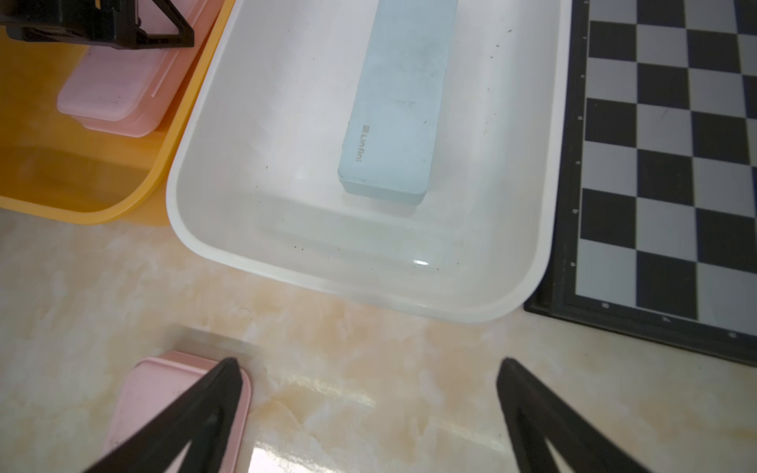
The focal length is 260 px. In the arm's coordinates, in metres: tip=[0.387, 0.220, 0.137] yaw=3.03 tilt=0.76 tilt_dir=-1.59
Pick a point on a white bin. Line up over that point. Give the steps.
White bin: at (450, 258)
Where the gripper would land: (384, 341)
Error right in the picture: about 0.056 m
Error up in the picture: about 0.063 m
Picture right, in the arm's axes = (cos(yaw), sin(yaw)) = (cos(3.03), sin(3.03)) = (-0.994, 0.111)
Picture up, in the arm's axes = (-sin(yaw), cos(yaw)) = (-0.111, -0.994)
Move = error right * picture right + error up * picture up = 0.056 * (-0.994, 0.111) + 0.063 * (-0.111, -0.994) = (-0.063, -0.056) m
Target = tip + move = (0.387, 0.220) + (-0.063, -0.056) = (0.324, 0.164) m
Length of the move = sqrt((-0.063)^2 + (-0.056)^2) = 0.084 m
Lined up before the move (within 0.02 m)? 0.084 >= 0.02, so no
